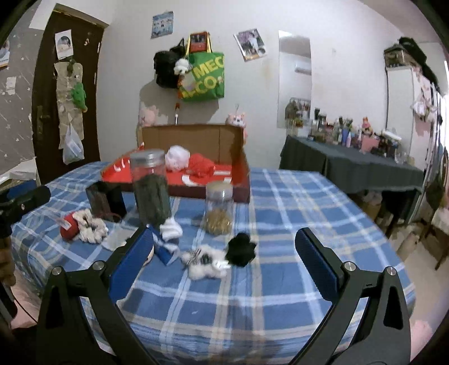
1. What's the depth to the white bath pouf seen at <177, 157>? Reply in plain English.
Estimated at 50.5 cm.
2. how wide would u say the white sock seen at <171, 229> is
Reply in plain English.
Probably around 3.0 cm.
